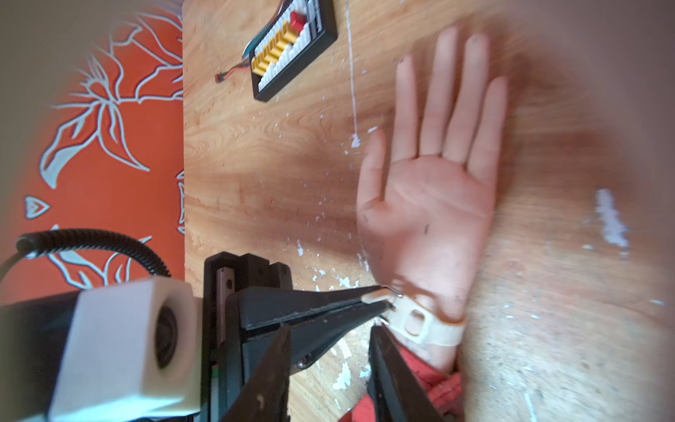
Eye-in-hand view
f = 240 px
<question>Approach-axis distance from fingertips to the red sleeve located at x=441, y=385, please.</question>
<answer>0.024 meters</answer>
<question>How much does the wrist need to advance for the fingertips to be even with the cream strap located at x=441, y=333?</question>
<answer>0.034 meters</answer>
<question>Is the cream strap located at x=441, y=333 within 0.05 meters of the gripper's line of approach? (Y/N)</question>
<answer>N</answer>
<question>I need the approach-axis distance from the fingertips to the connector board located at x=301, y=34.</question>
<answer>0.244 meters</answer>
